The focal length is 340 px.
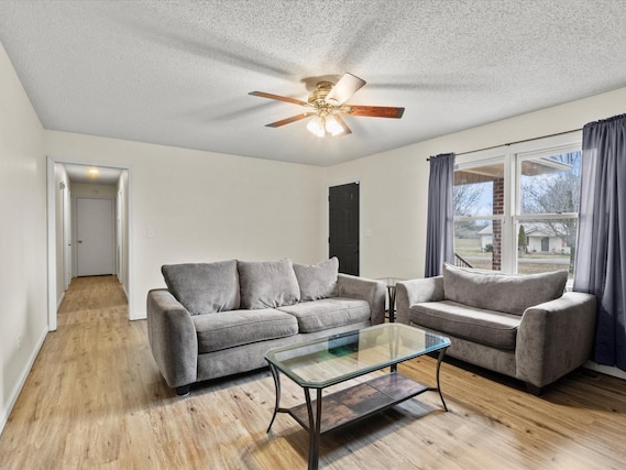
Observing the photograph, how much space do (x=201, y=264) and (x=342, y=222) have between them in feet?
10.4

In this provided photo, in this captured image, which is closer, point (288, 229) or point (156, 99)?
point (156, 99)

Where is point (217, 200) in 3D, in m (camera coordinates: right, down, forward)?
(-1.45, -0.52, 5.32)

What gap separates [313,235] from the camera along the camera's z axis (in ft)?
20.7

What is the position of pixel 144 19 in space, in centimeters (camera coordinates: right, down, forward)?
(-95, -123, 200)

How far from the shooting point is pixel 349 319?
3.31m

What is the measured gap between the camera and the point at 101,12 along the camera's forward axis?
1958 mm

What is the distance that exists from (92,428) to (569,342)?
130 inches

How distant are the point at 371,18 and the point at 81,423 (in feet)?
9.71

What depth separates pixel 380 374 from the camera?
2.75 metres

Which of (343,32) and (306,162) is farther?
(306,162)

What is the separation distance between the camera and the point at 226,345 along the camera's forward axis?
2.65 metres

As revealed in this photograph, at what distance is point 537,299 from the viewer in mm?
2871

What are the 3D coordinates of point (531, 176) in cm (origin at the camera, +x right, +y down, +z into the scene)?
(227, -60, 347)

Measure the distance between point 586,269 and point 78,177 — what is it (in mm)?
9036

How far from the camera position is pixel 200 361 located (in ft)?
8.45

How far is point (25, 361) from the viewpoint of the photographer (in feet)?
9.50

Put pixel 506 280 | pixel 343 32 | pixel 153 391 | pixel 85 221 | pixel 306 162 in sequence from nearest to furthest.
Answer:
1. pixel 343 32
2. pixel 153 391
3. pixel 506 280
4. pixel 306 162
5. pixel 85 221

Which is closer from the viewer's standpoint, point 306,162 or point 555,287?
point 555,287

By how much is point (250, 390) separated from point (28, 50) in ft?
9.16

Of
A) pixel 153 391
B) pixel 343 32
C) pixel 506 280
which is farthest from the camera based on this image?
pixel 506 280

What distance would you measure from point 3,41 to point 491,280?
4.15m

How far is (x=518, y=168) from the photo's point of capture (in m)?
3.56
